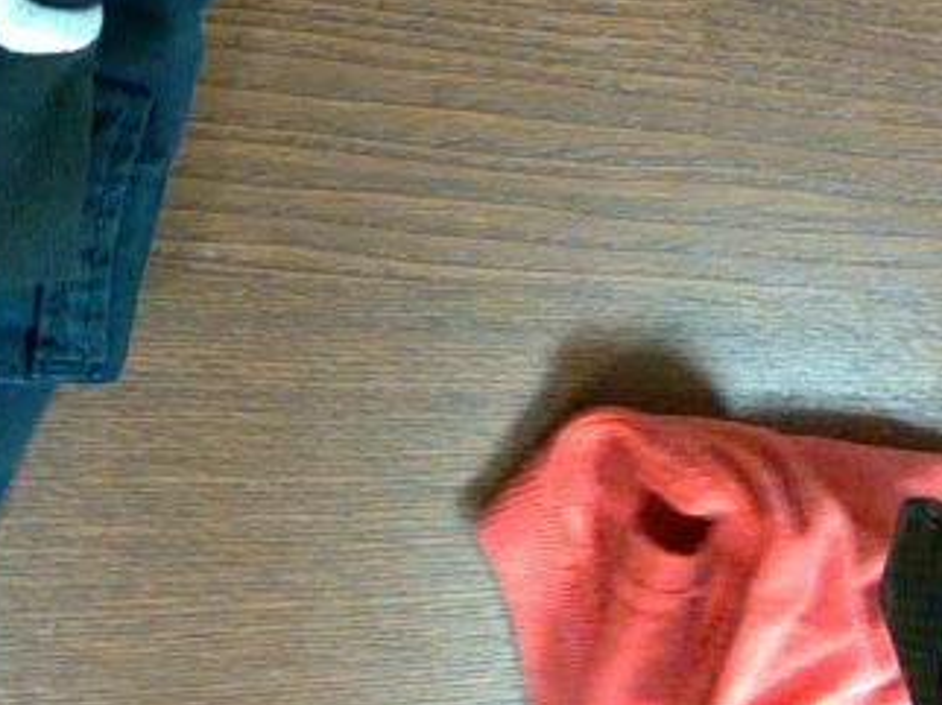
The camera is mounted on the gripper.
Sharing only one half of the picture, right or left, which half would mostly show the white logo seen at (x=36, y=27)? Left.
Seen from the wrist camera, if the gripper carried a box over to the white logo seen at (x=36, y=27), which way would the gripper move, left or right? Left.
